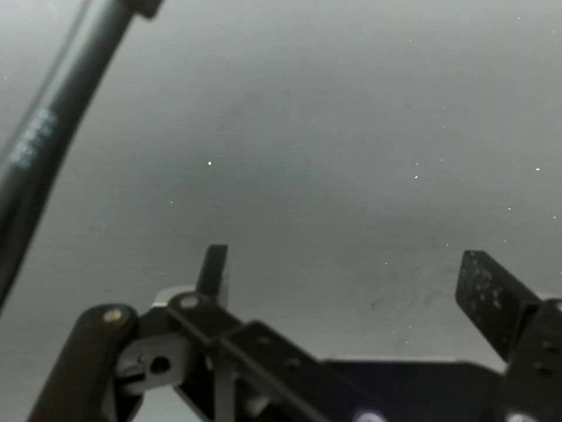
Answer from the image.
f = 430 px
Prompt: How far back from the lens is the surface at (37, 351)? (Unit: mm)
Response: Depth: 462 mm.

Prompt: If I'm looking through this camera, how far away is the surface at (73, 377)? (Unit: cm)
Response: It's roughly 8.5 cm from the lens.

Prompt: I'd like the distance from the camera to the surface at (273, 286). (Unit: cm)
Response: Roughly 45.8 cm.

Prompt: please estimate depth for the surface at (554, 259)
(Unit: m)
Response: Around 0.477 m.

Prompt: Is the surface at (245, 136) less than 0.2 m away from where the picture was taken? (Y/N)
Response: N

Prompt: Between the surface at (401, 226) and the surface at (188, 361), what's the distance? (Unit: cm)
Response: Looks like 36.2 cm.

